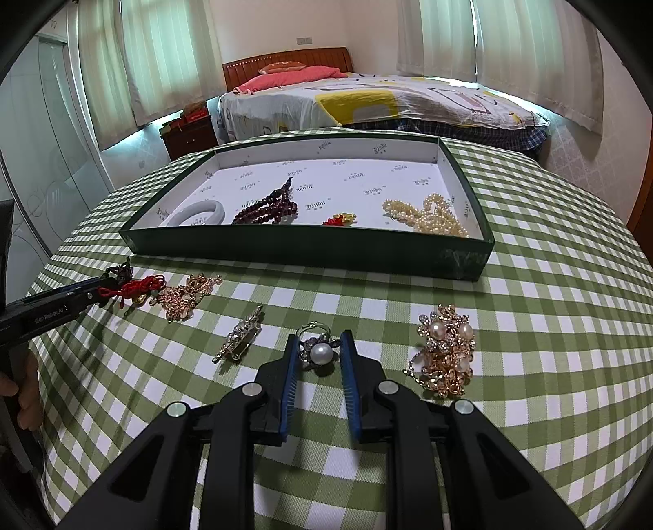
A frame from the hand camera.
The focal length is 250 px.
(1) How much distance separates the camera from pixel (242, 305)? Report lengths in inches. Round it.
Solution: 6
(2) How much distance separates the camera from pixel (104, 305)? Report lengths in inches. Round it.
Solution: 7
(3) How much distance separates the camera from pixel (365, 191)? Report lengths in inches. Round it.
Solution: 9
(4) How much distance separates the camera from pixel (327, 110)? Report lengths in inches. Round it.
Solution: 18
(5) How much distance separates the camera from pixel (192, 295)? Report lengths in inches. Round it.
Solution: 7
